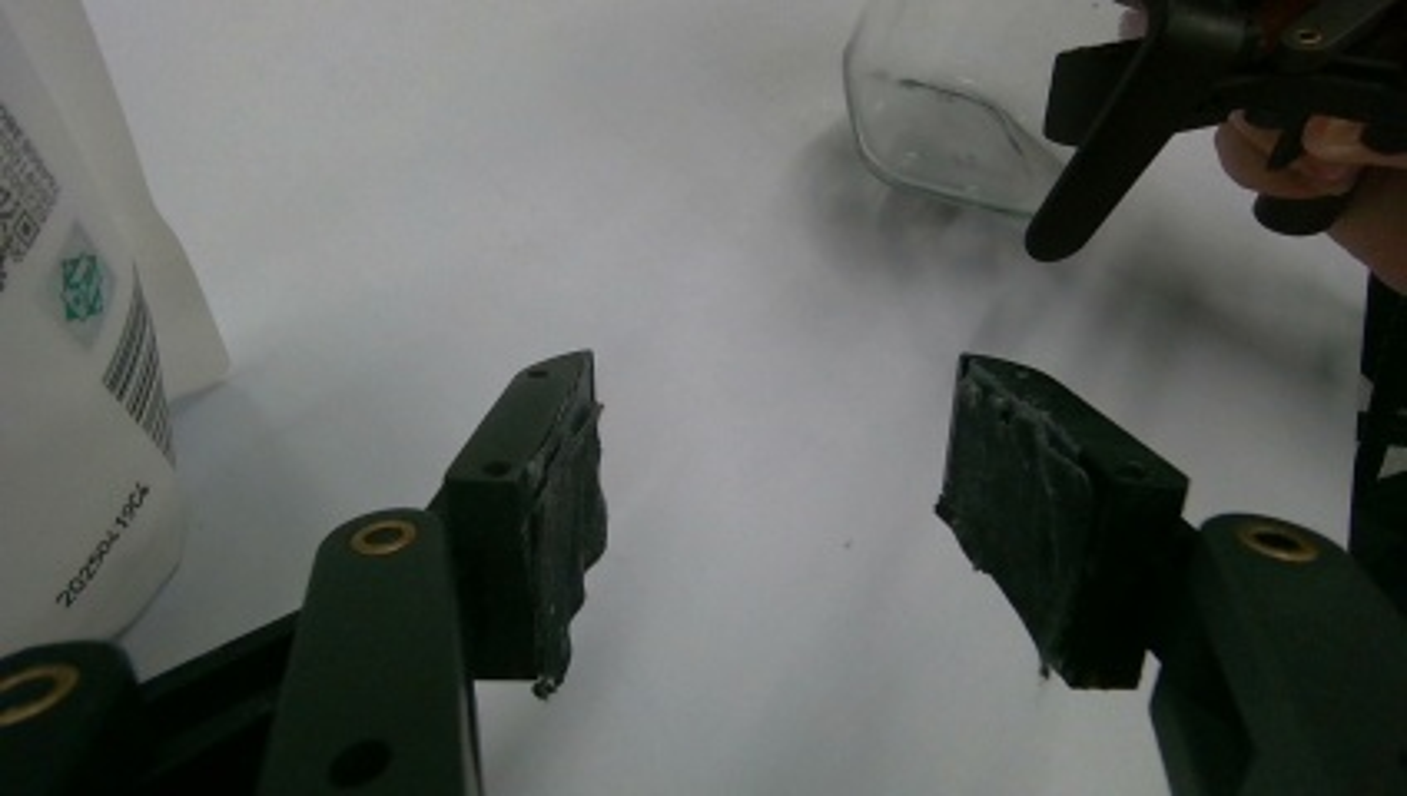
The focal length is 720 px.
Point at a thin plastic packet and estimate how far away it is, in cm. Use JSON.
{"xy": [111, 336], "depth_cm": 10.3}
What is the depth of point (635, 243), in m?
0.20
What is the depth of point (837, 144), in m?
0.25
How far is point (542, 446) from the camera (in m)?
0.08
